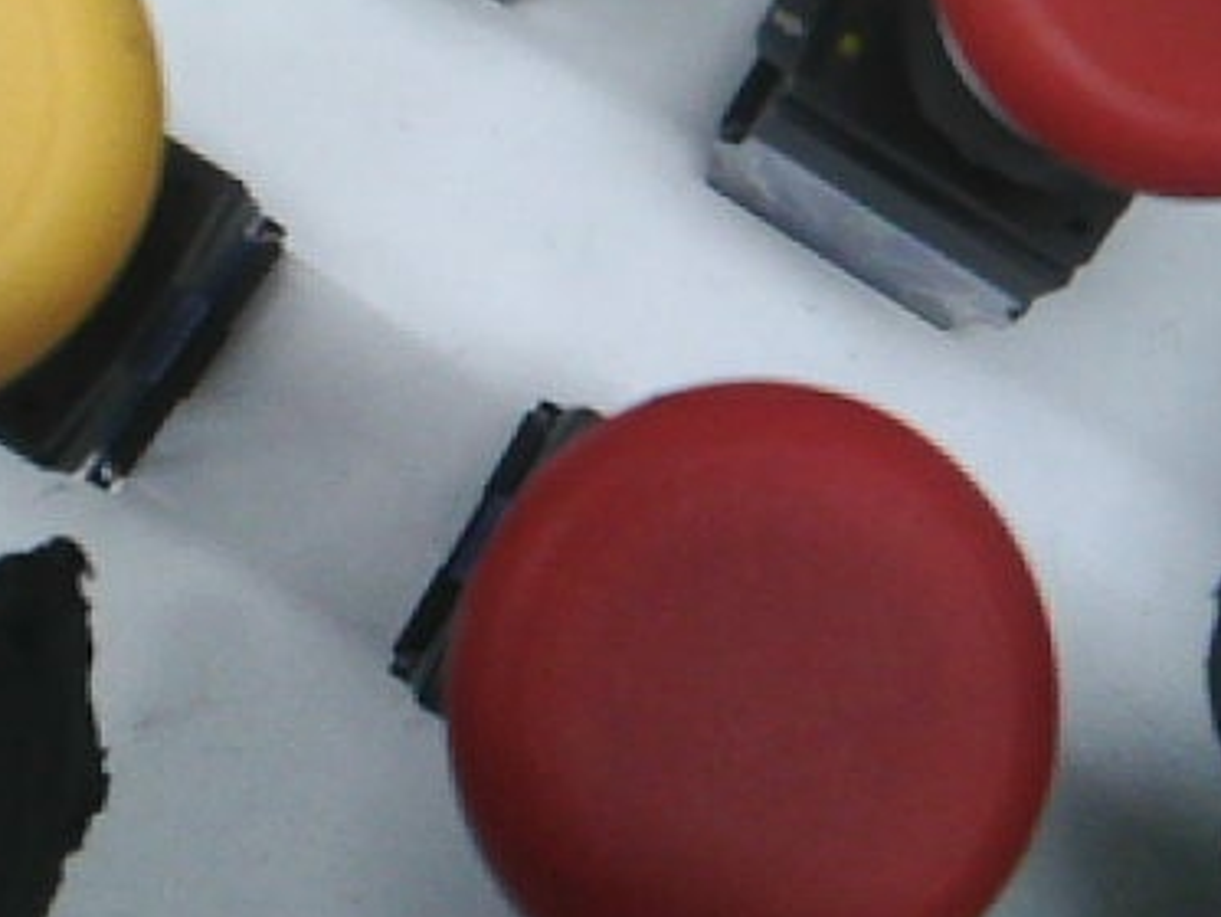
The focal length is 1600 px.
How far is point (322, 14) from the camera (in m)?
0.17
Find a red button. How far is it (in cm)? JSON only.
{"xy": [751, 699], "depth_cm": 9.6}
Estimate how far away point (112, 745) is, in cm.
16.1
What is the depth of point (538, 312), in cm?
17.4
